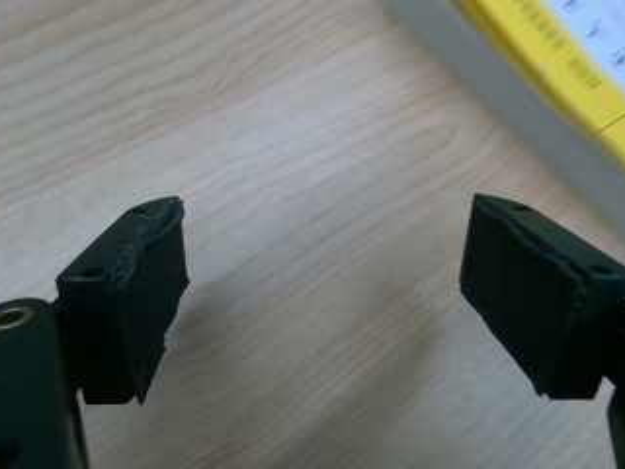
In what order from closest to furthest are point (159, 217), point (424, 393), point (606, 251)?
point (159, 217) → point (424, 393) → point (606, 251)

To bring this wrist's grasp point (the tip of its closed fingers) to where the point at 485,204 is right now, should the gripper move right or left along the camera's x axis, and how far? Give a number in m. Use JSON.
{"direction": "right", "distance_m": 0.038}

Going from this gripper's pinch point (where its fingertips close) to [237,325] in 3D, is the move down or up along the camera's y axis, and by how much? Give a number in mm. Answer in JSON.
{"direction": "down", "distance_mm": 28}

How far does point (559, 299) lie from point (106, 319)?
0.075 meters

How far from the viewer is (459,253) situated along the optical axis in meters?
0.125

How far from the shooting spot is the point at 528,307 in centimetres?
8.0

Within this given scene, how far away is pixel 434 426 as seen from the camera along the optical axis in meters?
0.104

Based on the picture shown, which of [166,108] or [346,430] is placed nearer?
[346,430]

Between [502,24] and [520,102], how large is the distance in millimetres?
26

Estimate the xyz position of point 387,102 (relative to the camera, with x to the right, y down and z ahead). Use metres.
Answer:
(0.026, -0.046, 0.148)

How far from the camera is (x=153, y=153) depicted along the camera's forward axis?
0.129 m

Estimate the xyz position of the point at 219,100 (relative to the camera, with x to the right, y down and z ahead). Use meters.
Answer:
(-0.031, -0.045, 0.141)

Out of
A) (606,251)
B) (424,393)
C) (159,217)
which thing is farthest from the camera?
(606,251)

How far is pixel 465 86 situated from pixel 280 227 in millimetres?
89

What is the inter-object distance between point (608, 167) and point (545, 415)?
0.242 ft

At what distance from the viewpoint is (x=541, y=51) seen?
0.136m

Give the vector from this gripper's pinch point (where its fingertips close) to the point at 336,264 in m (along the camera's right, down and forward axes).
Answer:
(0.006, 0.013, 0.012)

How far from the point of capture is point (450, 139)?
0.472 feet

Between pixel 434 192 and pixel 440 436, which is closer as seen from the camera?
pixel 440 436

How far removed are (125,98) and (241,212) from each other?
0.189 feet

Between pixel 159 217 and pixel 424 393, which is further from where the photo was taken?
pixel 424 393

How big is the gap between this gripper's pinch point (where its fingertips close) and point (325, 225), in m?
0.017

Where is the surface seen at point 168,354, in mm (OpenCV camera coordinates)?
(-36, 30, 104)

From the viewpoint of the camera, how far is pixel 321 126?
0.462ft

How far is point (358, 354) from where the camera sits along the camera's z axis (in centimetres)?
10.9

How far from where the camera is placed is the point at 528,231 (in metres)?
0.082
